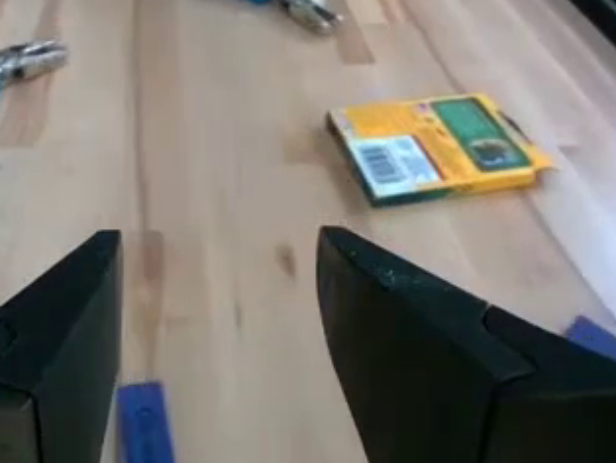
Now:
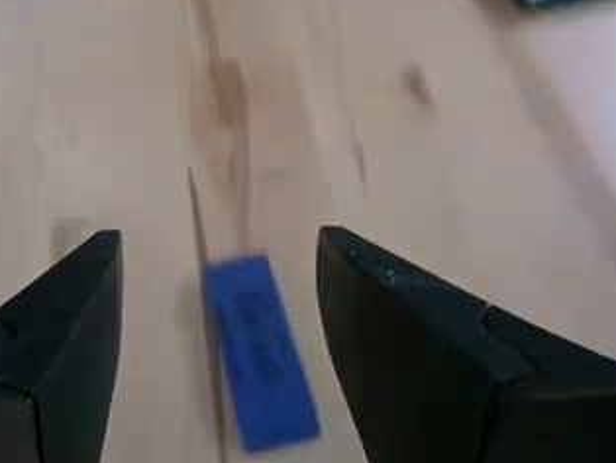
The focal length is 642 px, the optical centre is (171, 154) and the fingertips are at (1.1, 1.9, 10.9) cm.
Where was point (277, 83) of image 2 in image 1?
[187, 252]
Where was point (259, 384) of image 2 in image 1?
out of view
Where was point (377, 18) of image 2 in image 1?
[268, 205]
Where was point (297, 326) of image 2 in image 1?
[176, 437]
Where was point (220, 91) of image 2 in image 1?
[147, 256]
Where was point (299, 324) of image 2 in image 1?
[178, 436]
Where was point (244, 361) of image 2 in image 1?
[137, 457]
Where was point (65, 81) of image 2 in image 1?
[36, 239]
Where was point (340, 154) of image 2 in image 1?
[225, 310]
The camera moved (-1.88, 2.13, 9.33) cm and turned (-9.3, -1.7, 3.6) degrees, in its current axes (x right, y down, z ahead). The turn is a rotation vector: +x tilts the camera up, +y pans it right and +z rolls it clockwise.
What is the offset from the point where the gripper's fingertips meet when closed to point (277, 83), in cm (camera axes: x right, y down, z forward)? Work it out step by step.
Same point in image 1: (187, 252)
Lens distortion: small
Corrected for the turn = (187, 252) rotated by (9.3, 1.7, -3.6) degrees = (209, 145)
Shift in x = 209 - 277 = -68 px
Pixels from centre = 209 - 171 = 38 px
Depth = (focal length · move right - pixels from centre · move ahead) / shift = (642 · (-1.88) - 38 · 9.33) / (-68) = (-1206.96 - 354.54) / (-68) = -1561.5 / (-68) = 23.0 cm
Right of the camera = (x - centre x) · depth / focal length = (277 - 171) · 23.0 / 642 = 3.8 cm
Down from the camera = (y - centre y) · depth / focal length = (83 - 154) · 23.0 / 642 = -2.5 cm
Offset = (right, down, depth) - fingertips = (3.8, -2.5, 23.0) - (1.1, 1.9, 10.9) = (2.7, -4.4, 12.1) cm
Would closing now pinch that exact spot? no
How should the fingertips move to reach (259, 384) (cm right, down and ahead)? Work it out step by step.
Same point in image 1: out of view, so can't triangulate
Depth ≈ 16.6 cm
Right of the camera = (x - centre x) · depth / focal length = (259 - 171) · 16.6 / 642 = 2.3 cm
Down from the camera = (y - centre y) · depth / focal length = (384 - 154) · 16.6 / 642 = 5.9 cm
Offset = (right, down, depth) - fingertips = (2.3, 5.9, 16.6) - (1.1, 1.9, 10.9) = (1.2, 4.0, 5.7) cm
Would closing now pinch that exact spot? no
